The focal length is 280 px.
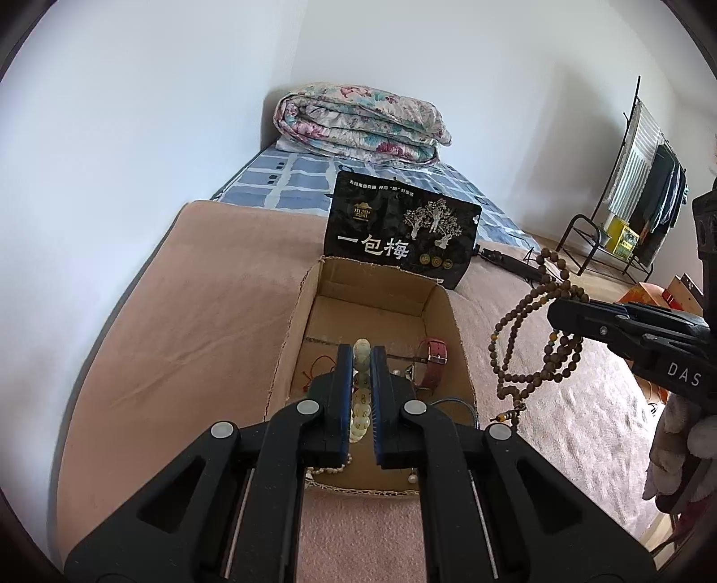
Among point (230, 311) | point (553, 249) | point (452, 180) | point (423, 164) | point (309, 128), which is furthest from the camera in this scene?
point (553, 249)

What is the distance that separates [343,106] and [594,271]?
2253 millimetres

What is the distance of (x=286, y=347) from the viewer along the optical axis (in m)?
0.236

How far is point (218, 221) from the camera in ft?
1.493

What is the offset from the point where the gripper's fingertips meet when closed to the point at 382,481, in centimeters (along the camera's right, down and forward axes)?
(2.0, 14.2, 6.8)

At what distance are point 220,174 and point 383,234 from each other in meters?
0.512

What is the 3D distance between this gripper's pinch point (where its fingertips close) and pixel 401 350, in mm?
209

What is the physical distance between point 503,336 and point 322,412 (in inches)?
15.65

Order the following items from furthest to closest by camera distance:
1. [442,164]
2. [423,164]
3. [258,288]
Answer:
[442,164] > [423,164] > [258,288]

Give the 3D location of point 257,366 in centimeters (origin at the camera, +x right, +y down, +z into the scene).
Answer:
(-10.7, 8.8, 26.9)

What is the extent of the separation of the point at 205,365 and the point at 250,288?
13.3cm

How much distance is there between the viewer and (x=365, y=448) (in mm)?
221

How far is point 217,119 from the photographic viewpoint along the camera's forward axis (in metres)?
0.505

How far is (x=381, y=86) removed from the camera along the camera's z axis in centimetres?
124.6

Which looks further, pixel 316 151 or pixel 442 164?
pixel 442 164

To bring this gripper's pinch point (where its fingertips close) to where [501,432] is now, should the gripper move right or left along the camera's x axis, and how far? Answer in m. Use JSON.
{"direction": "right", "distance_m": 0.041}

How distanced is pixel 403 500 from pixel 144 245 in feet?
1.579

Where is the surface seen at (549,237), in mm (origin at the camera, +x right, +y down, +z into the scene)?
(1640, -391, 1958)

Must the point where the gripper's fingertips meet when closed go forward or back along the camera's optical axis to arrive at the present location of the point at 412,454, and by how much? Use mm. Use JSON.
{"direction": "back", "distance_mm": 65}

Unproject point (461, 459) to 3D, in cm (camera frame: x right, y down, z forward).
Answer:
(2.6, 4.4, 5.6)

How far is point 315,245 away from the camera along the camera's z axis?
47.4cm

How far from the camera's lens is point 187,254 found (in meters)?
0.374

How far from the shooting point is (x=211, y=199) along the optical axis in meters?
0.588

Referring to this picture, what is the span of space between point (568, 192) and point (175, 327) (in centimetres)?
250.3

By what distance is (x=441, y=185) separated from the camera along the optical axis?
3.474 ft

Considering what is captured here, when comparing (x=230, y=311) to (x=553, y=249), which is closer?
(x=230, y=311)

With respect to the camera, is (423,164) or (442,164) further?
(442,164)
